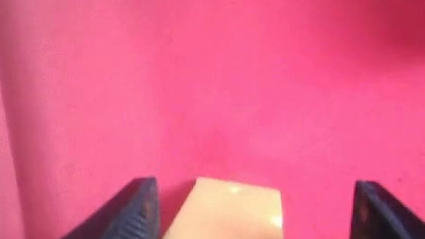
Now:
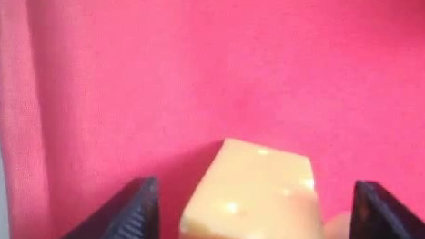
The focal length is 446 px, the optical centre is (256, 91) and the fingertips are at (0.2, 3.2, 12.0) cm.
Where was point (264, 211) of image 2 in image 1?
out of view
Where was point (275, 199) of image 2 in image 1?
out of view
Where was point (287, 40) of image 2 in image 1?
[252, 79]
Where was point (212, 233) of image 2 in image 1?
out of view
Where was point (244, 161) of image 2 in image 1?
[215, 201]
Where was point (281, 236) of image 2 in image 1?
out of view
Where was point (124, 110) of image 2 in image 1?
[96, 158]
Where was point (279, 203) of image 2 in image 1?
out of view
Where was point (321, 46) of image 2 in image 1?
[285, 82]
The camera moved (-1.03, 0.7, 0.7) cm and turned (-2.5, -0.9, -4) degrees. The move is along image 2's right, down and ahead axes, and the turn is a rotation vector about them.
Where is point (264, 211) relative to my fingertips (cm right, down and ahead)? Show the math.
Same point in image 1: out of view, so can't triangulate
Depth by eye ≈ 11.4 cm
Right of the camera = (x - centre x) × depth / focal length = (264 - 256) × 11.4 / 446 = 0.2 cm
Down from the camera = (y - centre y) × depth / focal length = (211 - 91) × 11.4 / 446 = 3.1 cm
Offset = (right, down, depth) - fingertips = (0.2, 3.1, 11.4) - (0.2, 3.2, 12.0) = (0.0, -0.1, -0.6) cm
Between the fingers? yes
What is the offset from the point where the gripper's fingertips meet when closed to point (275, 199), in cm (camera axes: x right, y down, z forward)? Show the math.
Same point in image 1: out of view, so can't triangulate
Depth by eye ≈ 12.0 cm
Right of the camera = (x - centre x) × depth / focal length = (275 - 256) × 12.0 / 446 = 0.5 cm
Down from the camera = (y - centre y) × depth / focal length = (199 - 91) × 12.0 / 446 = 2.9 cm
Offset = (right, down, depth) - fingertips = (0.5, 2.9, 12.0) - (0.2, 3.2, 12.0) = (0.3, -0.3, 0.0) cm
Between the fingers? yes
